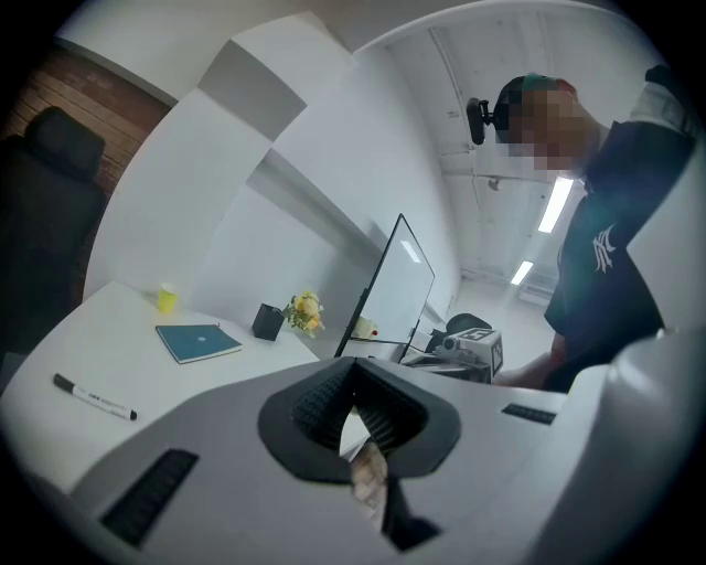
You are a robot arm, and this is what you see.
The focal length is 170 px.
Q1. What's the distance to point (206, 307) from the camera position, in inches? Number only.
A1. 25.2

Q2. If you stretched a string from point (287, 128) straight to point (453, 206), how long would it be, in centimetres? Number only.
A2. 300.8

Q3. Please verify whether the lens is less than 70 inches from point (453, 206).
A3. No

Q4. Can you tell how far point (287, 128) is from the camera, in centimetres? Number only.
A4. 55.7

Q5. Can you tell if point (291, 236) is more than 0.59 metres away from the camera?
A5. Yes

